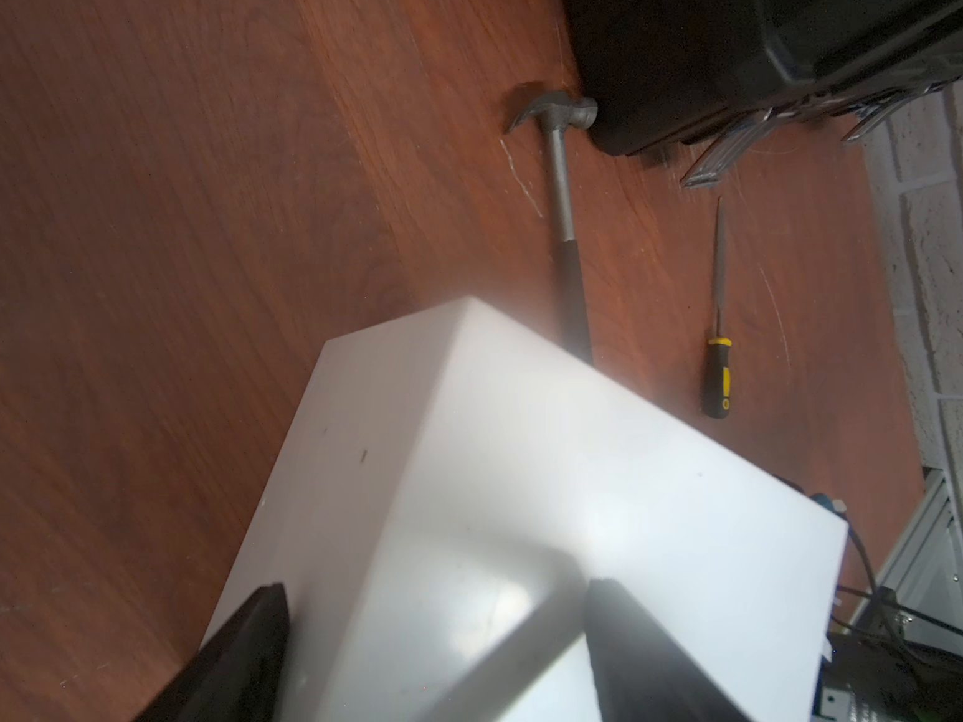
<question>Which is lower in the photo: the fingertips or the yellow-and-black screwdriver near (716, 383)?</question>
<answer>the fingertips</answer>
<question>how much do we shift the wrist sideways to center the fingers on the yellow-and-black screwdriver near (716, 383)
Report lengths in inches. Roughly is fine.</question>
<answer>right 9</answer>
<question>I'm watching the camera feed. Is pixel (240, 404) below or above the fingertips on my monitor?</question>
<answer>above</answer>
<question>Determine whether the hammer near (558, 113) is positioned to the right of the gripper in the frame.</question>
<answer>yes</answer>
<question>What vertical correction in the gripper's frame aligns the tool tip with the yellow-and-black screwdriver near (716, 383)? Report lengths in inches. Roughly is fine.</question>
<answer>down 3</answer>
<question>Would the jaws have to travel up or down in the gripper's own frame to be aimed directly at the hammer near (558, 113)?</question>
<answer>up</answer>
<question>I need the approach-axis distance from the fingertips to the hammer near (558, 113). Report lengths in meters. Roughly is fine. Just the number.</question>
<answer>0.23</answer>
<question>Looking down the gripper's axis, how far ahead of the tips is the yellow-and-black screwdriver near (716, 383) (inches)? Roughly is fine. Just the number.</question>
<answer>9</answer>
